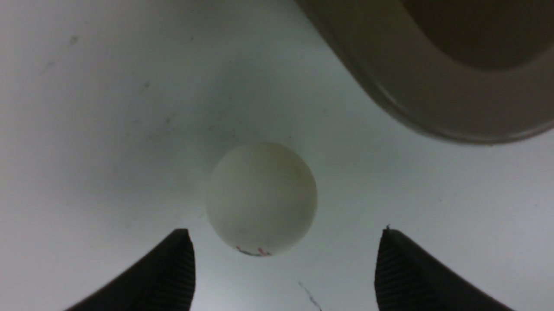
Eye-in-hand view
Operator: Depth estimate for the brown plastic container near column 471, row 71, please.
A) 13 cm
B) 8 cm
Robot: B)
